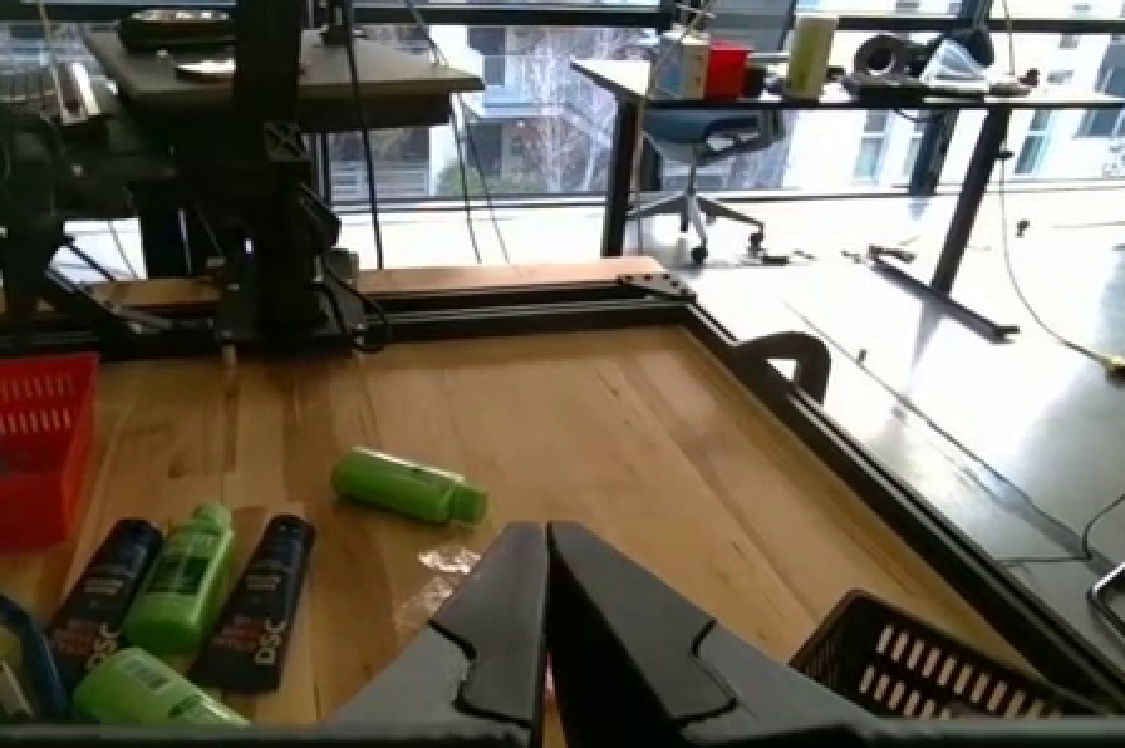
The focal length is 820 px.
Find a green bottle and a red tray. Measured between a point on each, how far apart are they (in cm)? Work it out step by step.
Green bottle: pixel (430, 495), depth ≈ 49.5 cm
Red tray: pixel (23, 397), depth ≈ 55.6 cm
Difference across the image ≈ 29.0 cm
Depth difference = 55.6 − 49.5 = 6.1 cm
Total distance = √(difference across the image² + depth difference²) = √(29.0² + 6.1²) = 29.6 cm
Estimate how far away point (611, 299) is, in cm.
79.8
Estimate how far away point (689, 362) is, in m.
0.713
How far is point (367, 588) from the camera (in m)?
0.452
